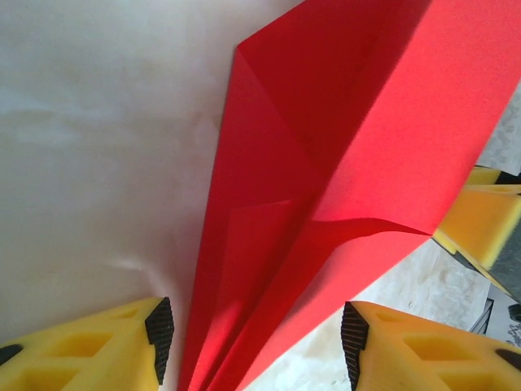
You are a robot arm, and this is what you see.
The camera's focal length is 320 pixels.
the red paper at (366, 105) from gripper fingertips (inches): 2.6
